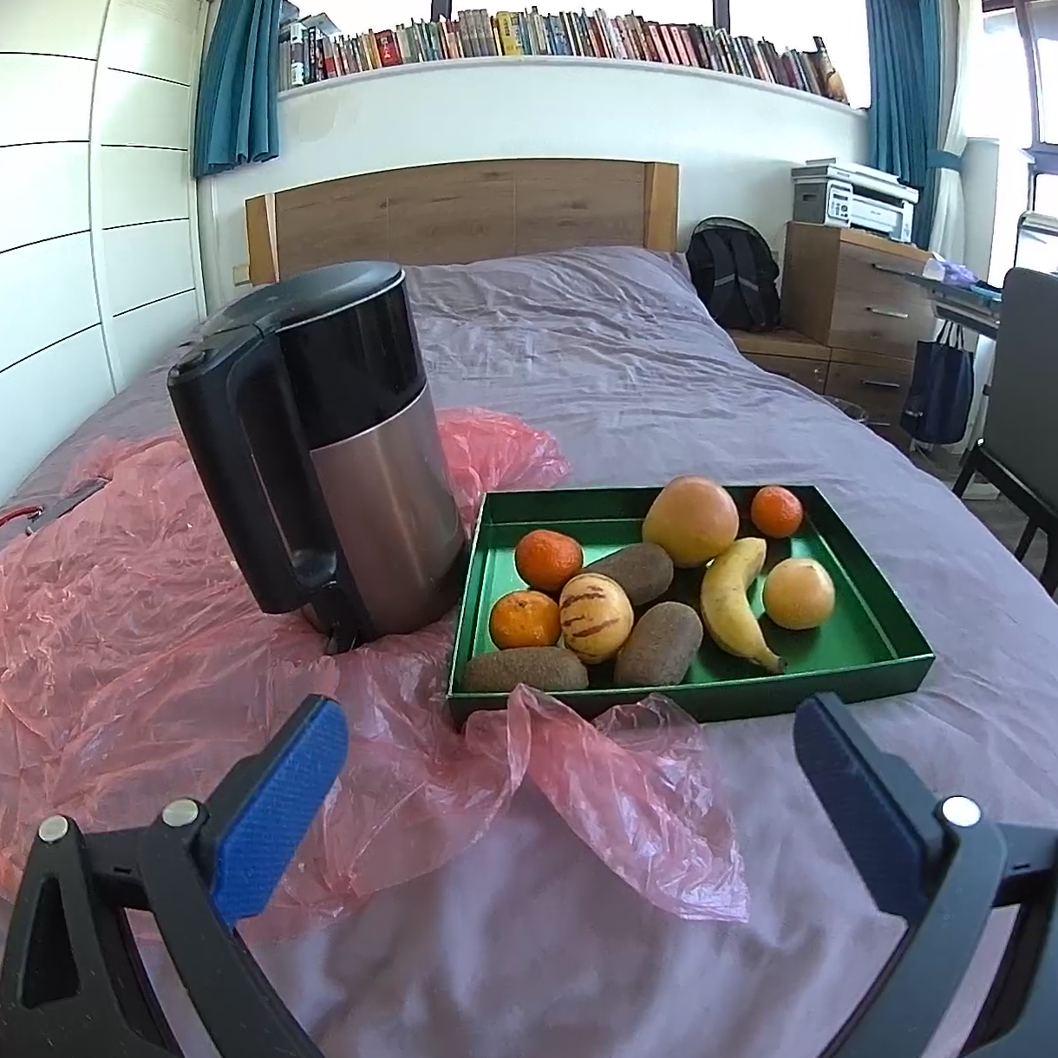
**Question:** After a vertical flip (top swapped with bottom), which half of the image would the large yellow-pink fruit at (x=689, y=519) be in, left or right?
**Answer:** right

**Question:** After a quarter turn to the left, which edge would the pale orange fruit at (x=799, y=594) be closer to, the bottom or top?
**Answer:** top

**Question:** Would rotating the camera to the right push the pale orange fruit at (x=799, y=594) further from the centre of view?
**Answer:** no

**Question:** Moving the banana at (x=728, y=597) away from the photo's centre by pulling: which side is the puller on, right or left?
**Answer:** right

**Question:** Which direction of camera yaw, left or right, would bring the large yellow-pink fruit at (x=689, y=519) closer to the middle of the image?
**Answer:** right

